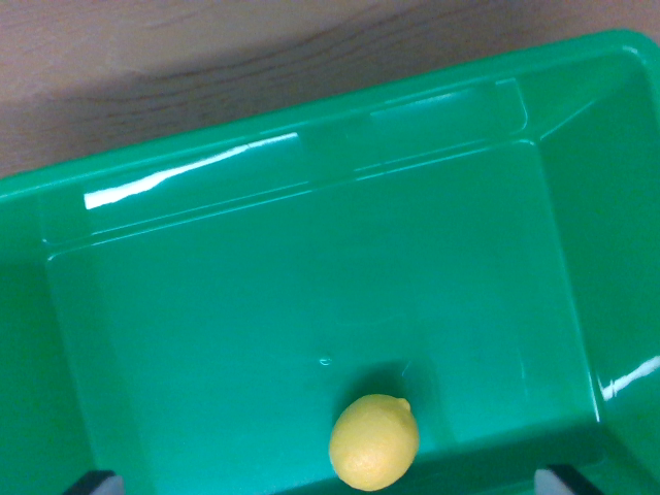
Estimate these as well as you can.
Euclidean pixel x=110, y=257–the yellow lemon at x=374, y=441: 8.5 in
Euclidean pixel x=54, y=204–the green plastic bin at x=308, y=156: 5.4 in
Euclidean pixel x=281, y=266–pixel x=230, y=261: 1.4 in
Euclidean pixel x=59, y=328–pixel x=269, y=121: 9.4 in
